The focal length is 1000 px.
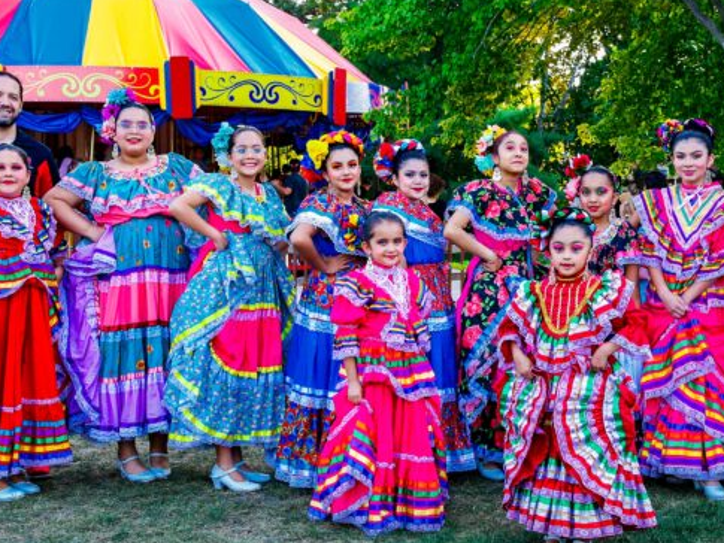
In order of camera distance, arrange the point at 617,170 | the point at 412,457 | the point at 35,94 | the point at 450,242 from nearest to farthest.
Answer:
1. the point at 412,457
2. the point at 450,242
3. the point at 35,94
4. the point at 617,170

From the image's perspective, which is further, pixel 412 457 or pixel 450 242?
pixel 450 242

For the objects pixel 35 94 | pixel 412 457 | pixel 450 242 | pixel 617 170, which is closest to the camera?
pixel 412 457

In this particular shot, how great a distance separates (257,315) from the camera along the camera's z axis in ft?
17.5

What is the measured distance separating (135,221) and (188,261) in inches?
14.1

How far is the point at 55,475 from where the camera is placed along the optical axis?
5.89 m

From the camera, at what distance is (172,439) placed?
5.25m

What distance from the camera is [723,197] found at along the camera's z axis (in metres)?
4.96

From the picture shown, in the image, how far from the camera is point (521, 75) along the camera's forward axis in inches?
478

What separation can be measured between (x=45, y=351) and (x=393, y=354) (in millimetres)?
1901

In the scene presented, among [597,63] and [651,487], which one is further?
[597,63]

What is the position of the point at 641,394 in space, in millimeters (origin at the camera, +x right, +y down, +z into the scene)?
(1458, 645, 5146)

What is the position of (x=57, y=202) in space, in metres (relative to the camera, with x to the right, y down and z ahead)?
(-1.58, -0.36, 5.41)

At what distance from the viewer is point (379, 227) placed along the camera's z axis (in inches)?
182

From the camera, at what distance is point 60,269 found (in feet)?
18.3

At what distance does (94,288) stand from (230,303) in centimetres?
79

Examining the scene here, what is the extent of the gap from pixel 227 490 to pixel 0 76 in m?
2.49

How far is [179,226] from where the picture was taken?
216 inches

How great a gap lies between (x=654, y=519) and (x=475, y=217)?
6.39 ft

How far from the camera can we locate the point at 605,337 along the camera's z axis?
4027 millimetres

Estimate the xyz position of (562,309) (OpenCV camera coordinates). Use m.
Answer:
(0.83, 0.16, 4.11)

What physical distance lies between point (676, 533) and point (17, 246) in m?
3.52
